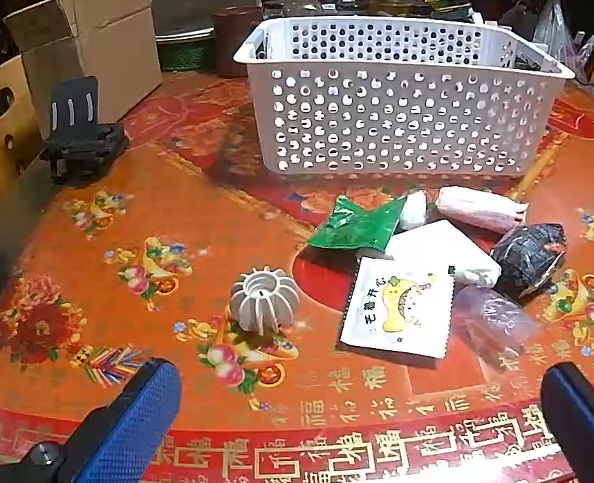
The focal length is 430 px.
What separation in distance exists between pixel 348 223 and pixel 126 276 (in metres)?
0.18

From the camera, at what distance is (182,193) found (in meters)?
0.41

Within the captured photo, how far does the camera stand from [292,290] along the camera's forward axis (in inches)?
10.15

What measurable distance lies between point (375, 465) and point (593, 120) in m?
0.61

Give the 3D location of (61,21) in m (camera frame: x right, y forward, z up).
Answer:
(-0.293, 0.406, 0.257)

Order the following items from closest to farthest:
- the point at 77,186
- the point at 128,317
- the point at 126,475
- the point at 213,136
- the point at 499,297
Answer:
the point at 126,475, the point at 499,297, the point at 128,317, the point at 77,186, the point at 213,136

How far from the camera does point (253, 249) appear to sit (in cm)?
33.7

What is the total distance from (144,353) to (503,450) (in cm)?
22.8

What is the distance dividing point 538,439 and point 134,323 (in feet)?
0.89

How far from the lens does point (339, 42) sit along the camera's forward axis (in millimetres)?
490

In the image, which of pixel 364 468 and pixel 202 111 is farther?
pixel 202 111

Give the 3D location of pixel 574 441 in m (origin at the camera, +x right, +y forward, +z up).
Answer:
(0.062, 0.074, -0.047)

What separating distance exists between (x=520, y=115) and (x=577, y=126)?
0.27 m

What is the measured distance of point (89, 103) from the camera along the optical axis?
42.2 cm

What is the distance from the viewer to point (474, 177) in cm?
39.9

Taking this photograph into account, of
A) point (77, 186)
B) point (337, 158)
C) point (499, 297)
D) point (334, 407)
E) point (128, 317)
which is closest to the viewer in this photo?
point (334, 407)

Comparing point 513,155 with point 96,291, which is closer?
point 96,291

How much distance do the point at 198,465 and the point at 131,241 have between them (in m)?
0.21

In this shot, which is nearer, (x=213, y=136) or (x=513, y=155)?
(x=513, y=155)

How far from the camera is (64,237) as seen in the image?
1.196ft

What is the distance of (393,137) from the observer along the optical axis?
357 millimetres

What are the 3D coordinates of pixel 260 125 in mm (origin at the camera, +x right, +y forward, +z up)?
(-34, 370, 103)

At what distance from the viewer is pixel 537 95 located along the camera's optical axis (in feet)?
1.03
